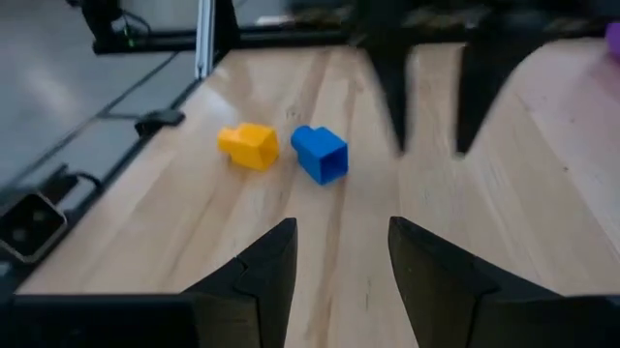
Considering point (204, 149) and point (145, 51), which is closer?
point (204, 149)

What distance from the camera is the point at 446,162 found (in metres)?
0.290

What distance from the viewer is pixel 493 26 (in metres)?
0.170

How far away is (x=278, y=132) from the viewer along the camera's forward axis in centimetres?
35.2

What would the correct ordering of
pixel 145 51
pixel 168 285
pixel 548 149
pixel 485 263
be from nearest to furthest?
pixel 485 263, pixel 168 285, pixel 548 149, pixel 145 51

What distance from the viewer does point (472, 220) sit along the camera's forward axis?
0.239 m

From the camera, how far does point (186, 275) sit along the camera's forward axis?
8.93 inches

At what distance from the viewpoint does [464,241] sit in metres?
0.226

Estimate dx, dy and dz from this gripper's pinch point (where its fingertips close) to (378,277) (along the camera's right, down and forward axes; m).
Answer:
(0.034, 0.051, 0.102)

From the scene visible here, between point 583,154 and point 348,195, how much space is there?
0.218 metres

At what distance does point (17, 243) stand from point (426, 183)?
1.060 ft

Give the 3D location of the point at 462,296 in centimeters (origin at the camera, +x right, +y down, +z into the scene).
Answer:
(3.0, 2.4, 6.2)

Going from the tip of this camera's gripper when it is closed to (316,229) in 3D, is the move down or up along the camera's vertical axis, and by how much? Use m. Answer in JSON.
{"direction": "down", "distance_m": 0.024}

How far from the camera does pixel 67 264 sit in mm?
245

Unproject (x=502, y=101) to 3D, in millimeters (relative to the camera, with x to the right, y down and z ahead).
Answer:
(218, -84, 356)

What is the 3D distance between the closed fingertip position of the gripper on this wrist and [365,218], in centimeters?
14.6

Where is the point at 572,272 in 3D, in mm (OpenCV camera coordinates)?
(169, 63, 201)

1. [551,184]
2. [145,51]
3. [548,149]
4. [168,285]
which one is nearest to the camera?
[168,285]

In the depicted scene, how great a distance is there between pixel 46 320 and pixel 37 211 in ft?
0.914

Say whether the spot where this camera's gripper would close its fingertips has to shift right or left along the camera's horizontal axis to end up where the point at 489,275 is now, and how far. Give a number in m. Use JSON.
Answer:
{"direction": "right", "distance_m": 0.026}

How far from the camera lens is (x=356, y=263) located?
0.222 meters

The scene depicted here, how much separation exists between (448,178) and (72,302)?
0.924 feet

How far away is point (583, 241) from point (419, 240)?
211mm

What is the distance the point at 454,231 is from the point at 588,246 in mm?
86

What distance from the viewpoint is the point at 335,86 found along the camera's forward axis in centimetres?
41.9

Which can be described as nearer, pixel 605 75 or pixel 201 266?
pixel 201 266

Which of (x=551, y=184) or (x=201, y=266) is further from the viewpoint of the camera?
(x=551, y=184)
